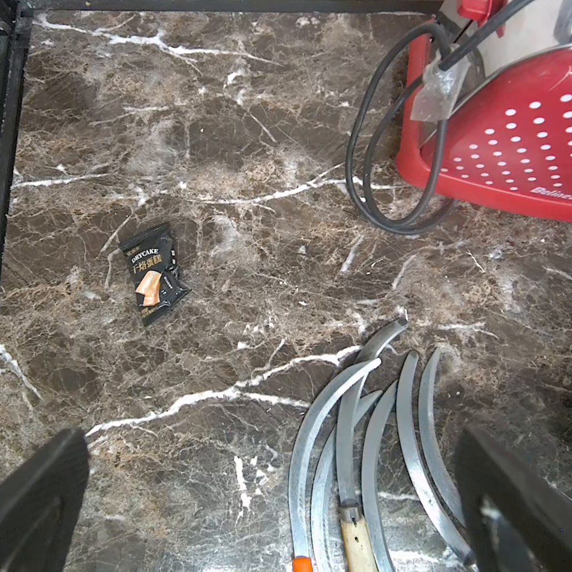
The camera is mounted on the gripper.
the small black snack packet lateral side = left
